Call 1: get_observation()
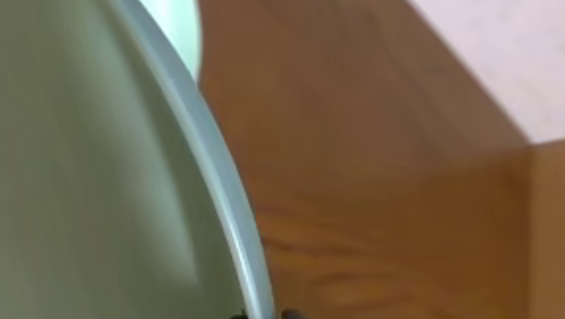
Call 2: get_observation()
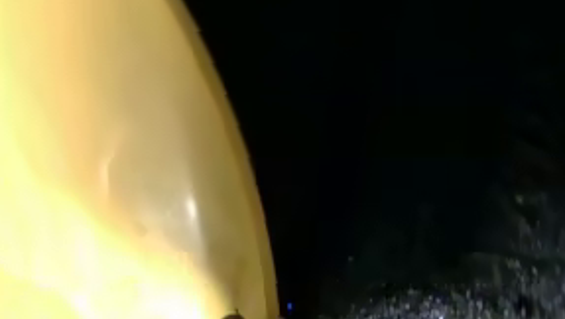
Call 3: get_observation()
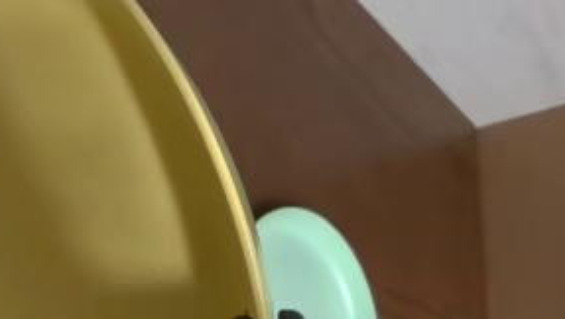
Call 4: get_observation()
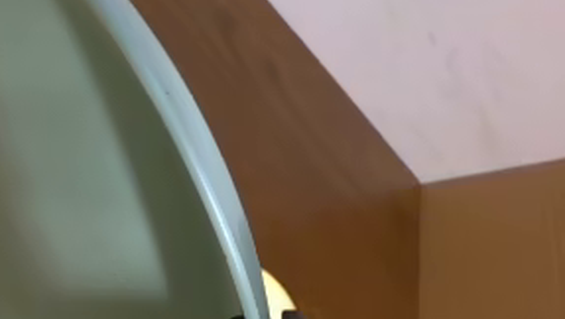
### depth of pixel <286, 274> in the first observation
around 47.5 cm

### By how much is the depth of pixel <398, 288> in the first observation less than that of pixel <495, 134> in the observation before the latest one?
28.7 cm

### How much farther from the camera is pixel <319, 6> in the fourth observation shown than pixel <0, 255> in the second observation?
57.1 cm

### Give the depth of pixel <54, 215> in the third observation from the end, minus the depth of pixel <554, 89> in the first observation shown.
-68.6 cm

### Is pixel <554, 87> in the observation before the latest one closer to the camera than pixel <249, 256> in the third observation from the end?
no

